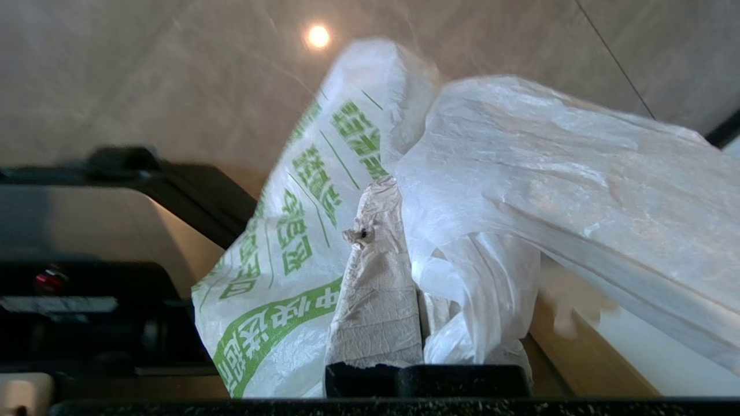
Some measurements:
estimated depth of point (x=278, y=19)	59 cm
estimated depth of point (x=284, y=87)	62 cm
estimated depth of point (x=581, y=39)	65 cm
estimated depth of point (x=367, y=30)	61 cm
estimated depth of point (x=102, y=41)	58 cm
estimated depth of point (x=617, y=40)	66 cm
